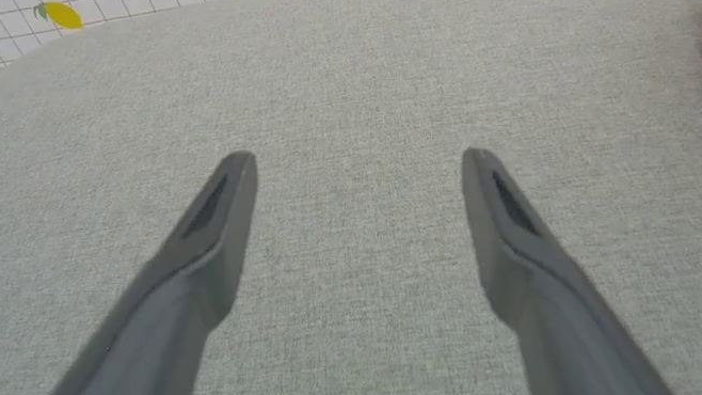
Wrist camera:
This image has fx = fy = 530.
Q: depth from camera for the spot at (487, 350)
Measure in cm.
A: 18.9
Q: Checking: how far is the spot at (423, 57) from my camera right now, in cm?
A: 30.0
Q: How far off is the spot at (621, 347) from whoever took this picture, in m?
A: 0.067
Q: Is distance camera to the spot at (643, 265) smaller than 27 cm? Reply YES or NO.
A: YES
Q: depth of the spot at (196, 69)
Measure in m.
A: 0.343
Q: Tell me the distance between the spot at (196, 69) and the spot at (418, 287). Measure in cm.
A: 22.3
